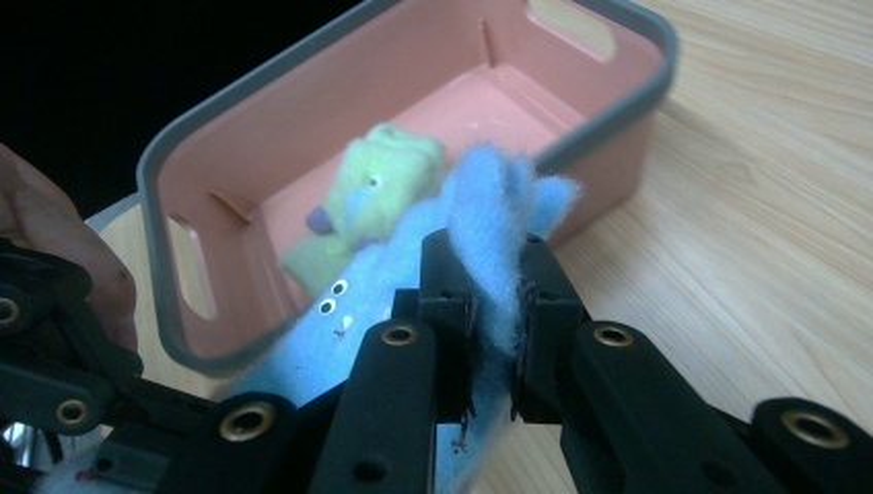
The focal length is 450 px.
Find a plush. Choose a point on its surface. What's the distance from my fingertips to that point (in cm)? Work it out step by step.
Where the fingertips would meet: pixel (471, 272), depth ~ 11.2 cm
Plush: pixel (392, 167), depth ~ 25.5 cm
Forward = object depth - fingertip depth = 25.5 - 11.2 = 14.3 cm
Right of the fingertips ~ -3.4 cm
Down from the fingertips ~ -5.1 cm
Straight-line distance = sqrt(forward**2 + right**2 + down**2) = sqrt(14.3**2 + (-3.4)**2 + (-5.1)**2) = 15.6 cm
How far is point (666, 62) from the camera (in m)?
0.192
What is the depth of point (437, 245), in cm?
9.9
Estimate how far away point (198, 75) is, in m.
0.912
